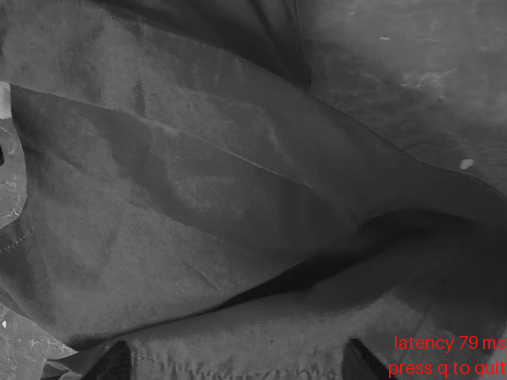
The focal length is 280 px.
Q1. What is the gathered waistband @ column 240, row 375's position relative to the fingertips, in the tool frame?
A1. 0.6 centimeters to the right, 6.9 centimeters down and 3.9 centimeters forward

